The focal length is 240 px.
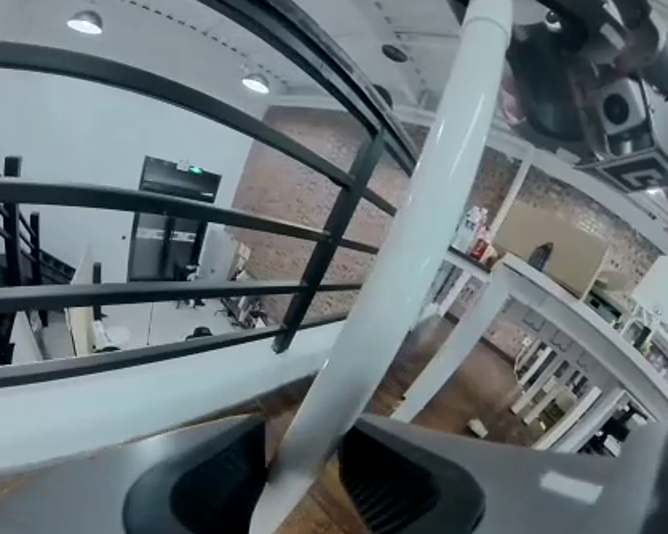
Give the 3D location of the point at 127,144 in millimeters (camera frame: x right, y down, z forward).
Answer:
(-4039, -2673, 3635)

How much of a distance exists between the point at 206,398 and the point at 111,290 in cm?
44.3

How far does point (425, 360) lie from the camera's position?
1.72 meters

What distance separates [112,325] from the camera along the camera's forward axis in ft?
11.46

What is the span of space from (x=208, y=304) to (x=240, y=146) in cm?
433.0

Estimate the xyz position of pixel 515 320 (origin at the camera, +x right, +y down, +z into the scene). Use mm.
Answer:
(2431, 633, 2839)

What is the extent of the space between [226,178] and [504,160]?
6.06m

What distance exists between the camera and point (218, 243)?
6.15m

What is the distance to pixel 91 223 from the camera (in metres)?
3.62

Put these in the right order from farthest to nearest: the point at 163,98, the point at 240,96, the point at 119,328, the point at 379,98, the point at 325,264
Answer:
the point at 240,96
the point at 119,328
the point at 325,264
the point at 379,98
the point at 163,98

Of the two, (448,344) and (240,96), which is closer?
(448,344)

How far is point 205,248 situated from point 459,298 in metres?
6.39

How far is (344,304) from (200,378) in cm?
384.9

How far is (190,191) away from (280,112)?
9.816 feet

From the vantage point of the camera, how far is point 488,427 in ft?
4.00

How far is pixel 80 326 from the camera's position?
2.19m

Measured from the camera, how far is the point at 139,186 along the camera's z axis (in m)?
4.26

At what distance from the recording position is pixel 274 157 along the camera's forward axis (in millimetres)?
5585

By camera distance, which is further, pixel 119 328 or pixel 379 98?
pixel 119 328

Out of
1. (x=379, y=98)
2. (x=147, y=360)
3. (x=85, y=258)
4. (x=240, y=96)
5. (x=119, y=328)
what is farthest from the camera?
(x=240, y=96)

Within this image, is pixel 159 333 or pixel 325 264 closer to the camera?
pixel 325 264

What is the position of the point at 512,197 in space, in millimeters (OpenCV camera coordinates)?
(2354, -960, 2884)

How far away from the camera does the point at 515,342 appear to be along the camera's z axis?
2.80m
